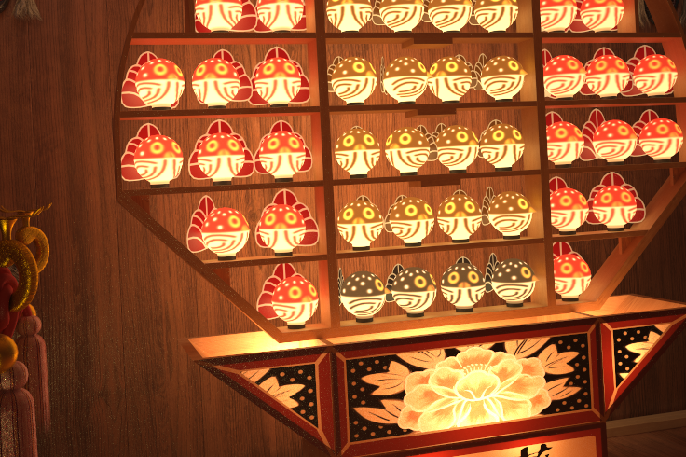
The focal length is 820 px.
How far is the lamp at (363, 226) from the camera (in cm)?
253.0
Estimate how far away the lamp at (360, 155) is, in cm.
253.1
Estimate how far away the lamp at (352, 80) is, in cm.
253.1
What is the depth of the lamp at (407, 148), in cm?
258.2
